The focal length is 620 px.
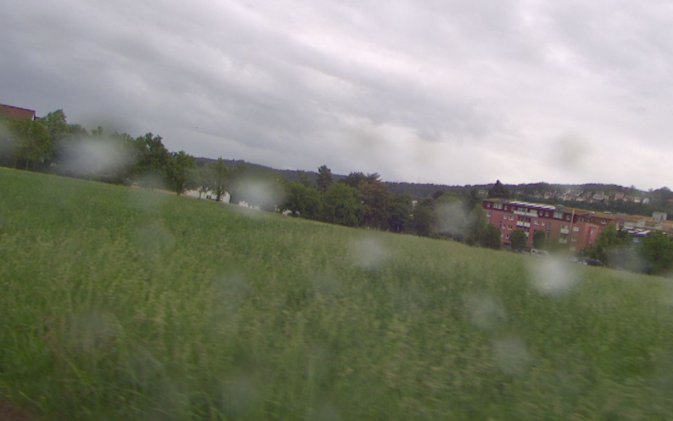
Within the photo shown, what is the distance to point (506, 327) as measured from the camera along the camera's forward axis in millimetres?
6843

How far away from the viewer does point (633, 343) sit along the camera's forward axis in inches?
221

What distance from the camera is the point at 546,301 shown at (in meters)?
8.91

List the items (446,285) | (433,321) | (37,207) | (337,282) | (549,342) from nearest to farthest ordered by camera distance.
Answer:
1. (549,342)
2. (433,321)
3. (337,282)
4. (446,285)
5. (37,207)

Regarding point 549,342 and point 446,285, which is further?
point 446,285

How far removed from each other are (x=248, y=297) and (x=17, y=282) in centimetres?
239

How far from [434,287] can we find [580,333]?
3.29 metres

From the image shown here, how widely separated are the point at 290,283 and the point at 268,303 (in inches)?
48.0

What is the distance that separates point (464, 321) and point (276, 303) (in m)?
2.19

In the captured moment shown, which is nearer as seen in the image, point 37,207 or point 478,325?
point 478,325

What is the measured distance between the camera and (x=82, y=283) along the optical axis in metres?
6.00

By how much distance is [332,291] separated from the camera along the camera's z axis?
771cm

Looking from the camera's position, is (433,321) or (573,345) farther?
(433,321)

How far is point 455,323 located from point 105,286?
3.79 m

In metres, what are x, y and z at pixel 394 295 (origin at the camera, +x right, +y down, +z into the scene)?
(0.74, 1.02, 7.70)

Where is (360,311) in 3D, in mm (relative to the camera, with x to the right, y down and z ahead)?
(295, 1081, 6948)

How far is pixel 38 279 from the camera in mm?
6007

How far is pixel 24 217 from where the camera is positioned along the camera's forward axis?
10.9m

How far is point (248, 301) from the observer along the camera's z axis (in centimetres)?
717

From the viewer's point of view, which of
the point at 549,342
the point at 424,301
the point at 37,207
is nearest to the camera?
the point at 549,342

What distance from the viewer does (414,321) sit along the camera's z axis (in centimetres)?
723

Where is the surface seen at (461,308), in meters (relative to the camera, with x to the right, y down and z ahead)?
(1.69, 1.25, 8.13)

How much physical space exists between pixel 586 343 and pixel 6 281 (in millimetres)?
5847
